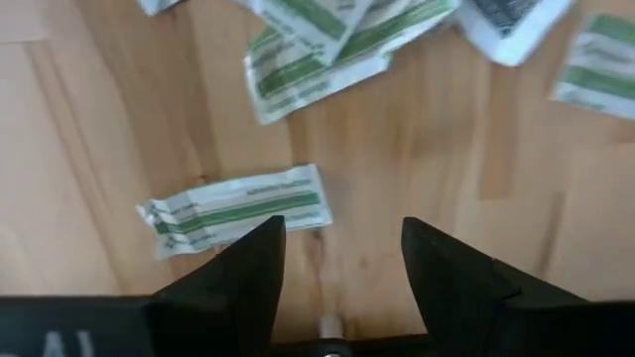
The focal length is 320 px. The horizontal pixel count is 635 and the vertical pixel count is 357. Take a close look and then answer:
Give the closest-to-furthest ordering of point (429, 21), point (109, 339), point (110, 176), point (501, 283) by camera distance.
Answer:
point (109, 339)
point (501, 283)
point (429, 21)
point (110, 176)

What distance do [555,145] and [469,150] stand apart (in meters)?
0.040

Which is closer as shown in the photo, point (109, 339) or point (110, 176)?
point (109, 339)

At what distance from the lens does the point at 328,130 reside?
140mm

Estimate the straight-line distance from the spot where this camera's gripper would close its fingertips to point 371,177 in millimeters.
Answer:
46

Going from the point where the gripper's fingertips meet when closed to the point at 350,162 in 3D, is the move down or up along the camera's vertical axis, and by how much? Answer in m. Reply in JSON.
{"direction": "up", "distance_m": 0.028}

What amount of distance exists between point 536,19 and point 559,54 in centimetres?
1.9

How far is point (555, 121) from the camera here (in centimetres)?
14.2

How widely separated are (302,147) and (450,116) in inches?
2.61

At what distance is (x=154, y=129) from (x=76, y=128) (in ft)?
0.107

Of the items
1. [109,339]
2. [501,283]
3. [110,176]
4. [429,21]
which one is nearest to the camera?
[109,339]

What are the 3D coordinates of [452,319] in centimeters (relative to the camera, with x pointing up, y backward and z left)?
(-3.3, -7.5, -3.2)

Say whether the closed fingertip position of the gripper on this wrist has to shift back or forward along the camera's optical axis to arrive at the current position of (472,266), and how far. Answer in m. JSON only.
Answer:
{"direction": "back", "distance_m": 0.038}

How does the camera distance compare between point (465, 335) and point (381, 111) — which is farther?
point (381, 111)

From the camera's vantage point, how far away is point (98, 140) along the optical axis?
13.7cm

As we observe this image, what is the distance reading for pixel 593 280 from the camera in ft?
0.569

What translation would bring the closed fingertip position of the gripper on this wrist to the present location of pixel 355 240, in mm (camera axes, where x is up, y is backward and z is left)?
(-10, -49, -8)

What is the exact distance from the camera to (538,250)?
16.6 cm

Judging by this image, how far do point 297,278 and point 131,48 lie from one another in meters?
0.126

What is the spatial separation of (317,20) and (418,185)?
8.4 centimetres

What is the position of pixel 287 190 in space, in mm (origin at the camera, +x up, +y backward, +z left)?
(-4, -148, 15)

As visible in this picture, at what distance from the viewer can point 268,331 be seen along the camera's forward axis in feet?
0.280

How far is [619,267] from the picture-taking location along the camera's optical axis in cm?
17.1

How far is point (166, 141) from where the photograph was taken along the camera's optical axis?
0.139 metres

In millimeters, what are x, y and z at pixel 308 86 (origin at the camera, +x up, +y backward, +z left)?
(38, -131, 5)

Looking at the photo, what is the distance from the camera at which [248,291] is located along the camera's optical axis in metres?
0.066
